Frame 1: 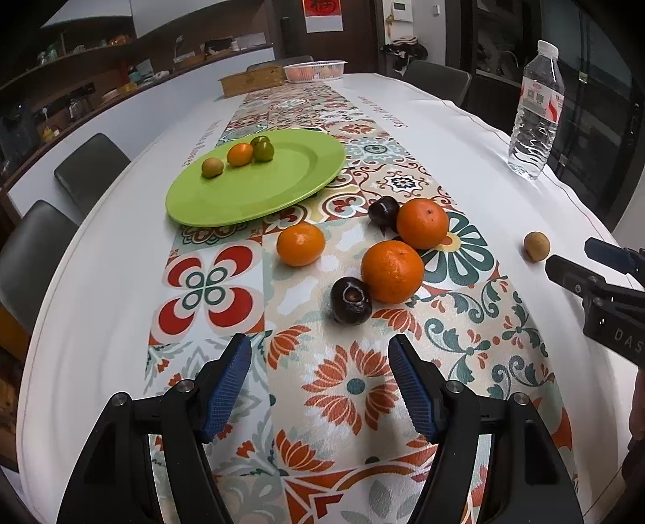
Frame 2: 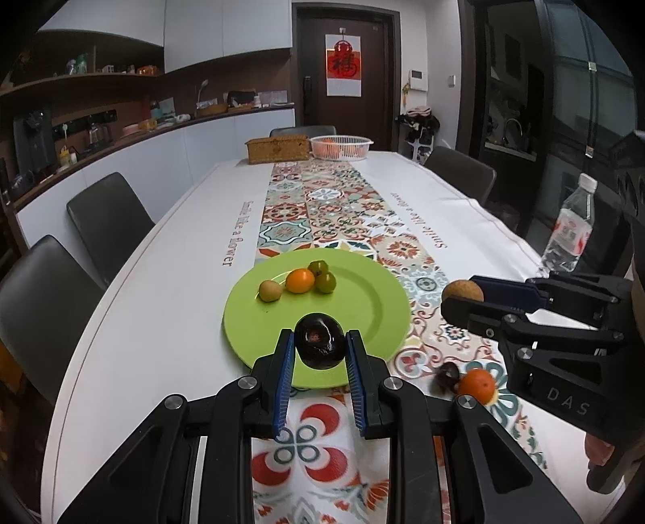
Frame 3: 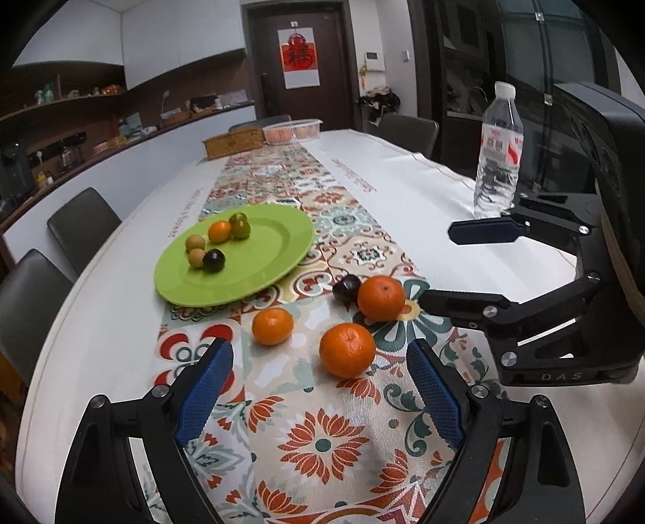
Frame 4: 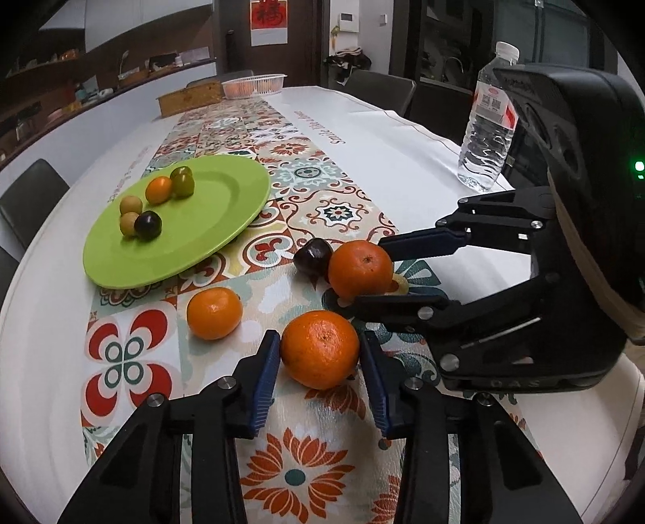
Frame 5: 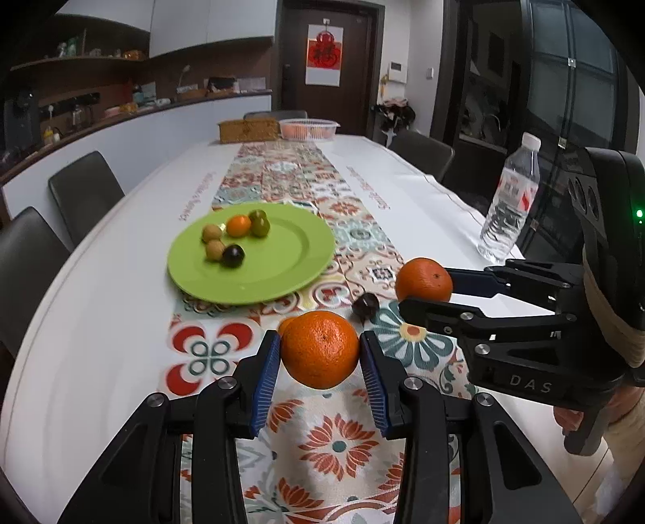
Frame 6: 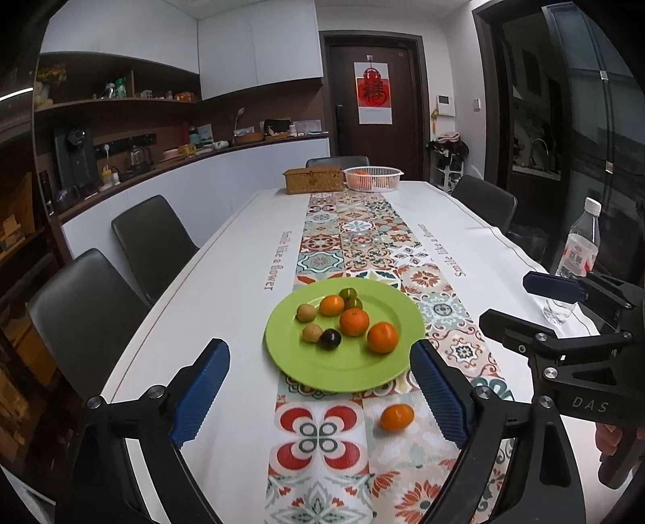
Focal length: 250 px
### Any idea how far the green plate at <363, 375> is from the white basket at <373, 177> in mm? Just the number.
866

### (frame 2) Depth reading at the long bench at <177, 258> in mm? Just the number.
405

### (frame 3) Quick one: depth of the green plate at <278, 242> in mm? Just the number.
315

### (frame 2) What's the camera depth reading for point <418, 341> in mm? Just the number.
259

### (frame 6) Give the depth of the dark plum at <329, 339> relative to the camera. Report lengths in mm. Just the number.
304

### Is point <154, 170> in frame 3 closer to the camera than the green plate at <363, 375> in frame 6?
Nope.

